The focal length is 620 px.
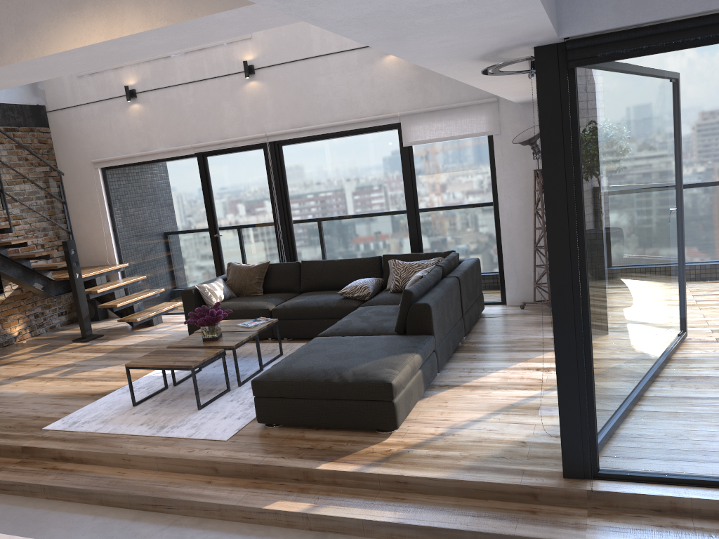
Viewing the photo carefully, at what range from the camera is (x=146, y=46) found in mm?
2574

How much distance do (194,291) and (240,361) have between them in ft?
4.10

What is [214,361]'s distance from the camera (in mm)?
5860

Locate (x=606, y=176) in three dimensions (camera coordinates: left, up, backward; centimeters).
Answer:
(-110, 46, -277)

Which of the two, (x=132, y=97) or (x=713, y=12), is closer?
(x=713, y=12)

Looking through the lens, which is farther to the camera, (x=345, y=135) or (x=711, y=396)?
(x=345, y=135)

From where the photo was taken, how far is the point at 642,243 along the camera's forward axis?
2.77 m

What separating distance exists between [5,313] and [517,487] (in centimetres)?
691

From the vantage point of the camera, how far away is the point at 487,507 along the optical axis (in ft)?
10.1

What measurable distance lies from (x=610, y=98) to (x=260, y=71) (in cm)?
519

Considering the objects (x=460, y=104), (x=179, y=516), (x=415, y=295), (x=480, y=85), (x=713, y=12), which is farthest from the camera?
(x=460, y=104)

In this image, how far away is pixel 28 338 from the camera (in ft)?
26.1

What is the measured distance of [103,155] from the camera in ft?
26.8

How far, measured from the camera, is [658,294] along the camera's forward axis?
2789 mm

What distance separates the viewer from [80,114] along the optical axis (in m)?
8.16

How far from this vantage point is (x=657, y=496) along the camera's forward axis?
9.33 feet

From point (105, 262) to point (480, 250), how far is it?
512cm

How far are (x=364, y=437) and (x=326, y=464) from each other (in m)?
0.38

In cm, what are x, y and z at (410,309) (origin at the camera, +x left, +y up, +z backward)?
(-38, -23, -468)

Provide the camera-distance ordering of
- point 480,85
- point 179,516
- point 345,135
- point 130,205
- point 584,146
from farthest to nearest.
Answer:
point 130,205 > point 345,135 > point 480,85 > point 179,516 > point 584,146

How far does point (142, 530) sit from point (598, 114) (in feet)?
10.4

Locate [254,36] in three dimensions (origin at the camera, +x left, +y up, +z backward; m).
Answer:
(1.19, 2.75, -7.05)

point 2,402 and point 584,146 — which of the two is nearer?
point 584,146
